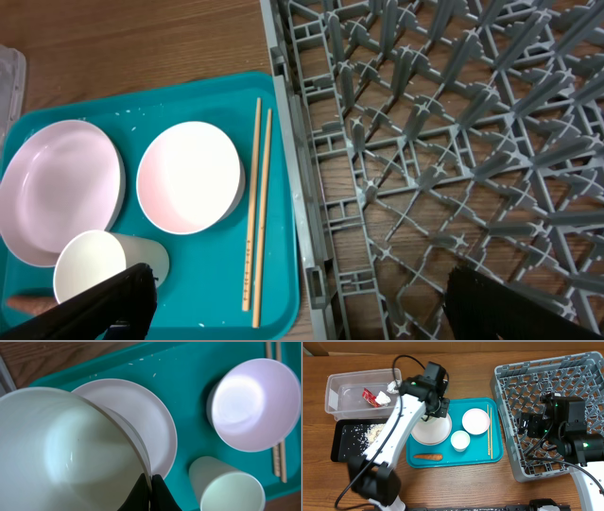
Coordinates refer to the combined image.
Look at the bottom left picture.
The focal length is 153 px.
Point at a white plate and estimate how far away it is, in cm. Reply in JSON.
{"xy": [154, 421], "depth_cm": 23.2}
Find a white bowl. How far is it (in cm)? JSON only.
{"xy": [66, 450], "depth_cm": 13.3}
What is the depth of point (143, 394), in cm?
21.4
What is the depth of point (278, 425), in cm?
21.4
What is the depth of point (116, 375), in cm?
22.4
